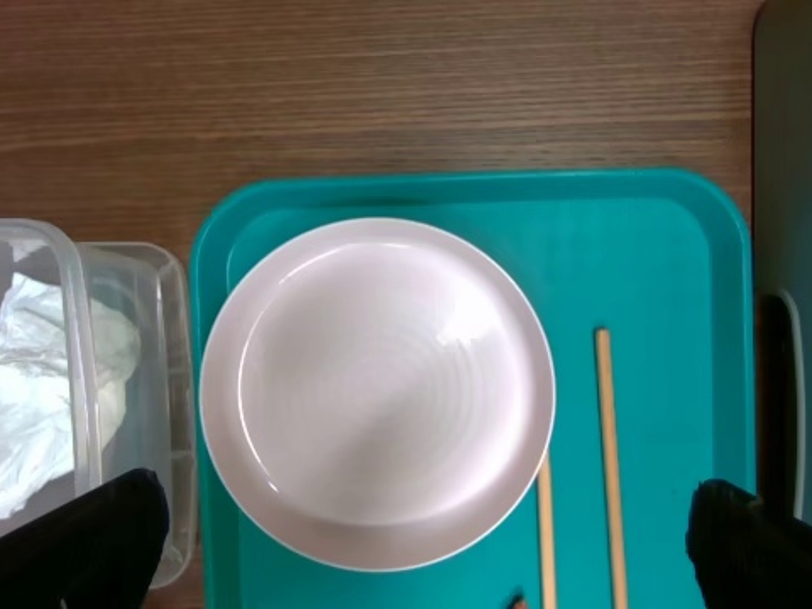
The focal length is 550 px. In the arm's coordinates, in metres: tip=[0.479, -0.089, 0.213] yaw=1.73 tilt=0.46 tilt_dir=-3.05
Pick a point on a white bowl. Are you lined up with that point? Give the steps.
White bowl: at (378, 391)
Where the gripper would land: (413, 366)
Gap right in the picture ≈ -0.019 m
Gap up in the picture ≈ -0.014 m
Picture right, in the arm's axes = (cos(yaw), sin(yaw)) = (cos(1.73), sin(1.73)) = (-0.159, 0.987)
Picture up, in the arm's axes = (-sin(yaw), cos(yaw)) = (-0.987, -0.159)
Move = gap right × picture right + gap up × picture up = -0.019 × (-0.159, 0.987) + (-0.014) × (-0.987, -0.159) = (0.017, -0.017) m
Target = tip + move = (0.479, -0.089) + (0.017, -0.017) = (0.496, -0.106) m
Distance to move = √(0.017² + (-0.017)²) = 0.024 m
Lined up (within 0.02 m)? 0.024 ≥ 0.02, so no
